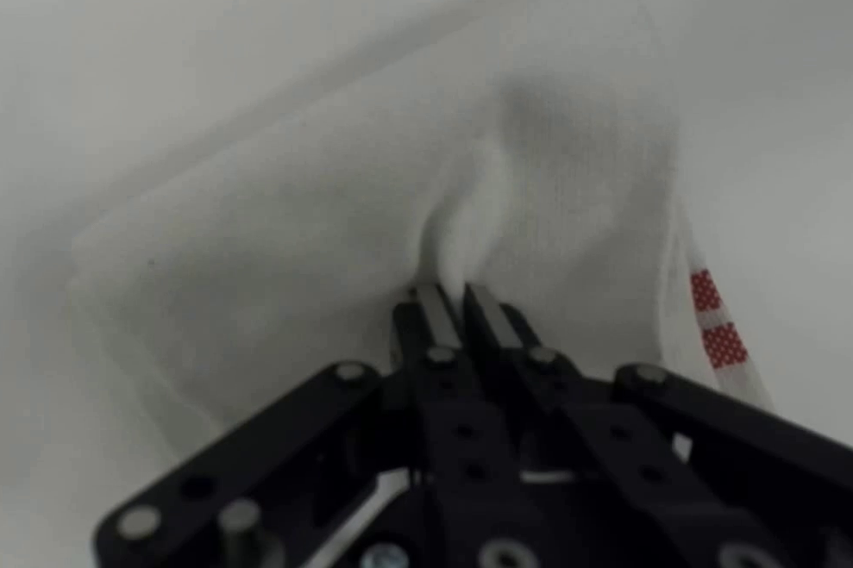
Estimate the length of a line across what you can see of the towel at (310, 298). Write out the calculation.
Physical size ≈ 16.1 cm
Edges: (97, 364), (675, 188)
Size in pixels = sqrt((675 - 97)^2 + (364 - 188)^2) = 604 px
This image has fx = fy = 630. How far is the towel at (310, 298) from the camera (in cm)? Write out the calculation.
Distance from the camera = focal length * physical size / size in pixels = 630 * 16.1 / 604 = 16.8 cm
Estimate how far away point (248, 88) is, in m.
0.17
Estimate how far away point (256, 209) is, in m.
0.17
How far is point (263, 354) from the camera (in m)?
0.18
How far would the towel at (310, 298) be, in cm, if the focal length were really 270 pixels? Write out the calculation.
Distance from the camera = focal length * physical size / size in pixels = 270 * 16.1 / 604 = 7.2 cm
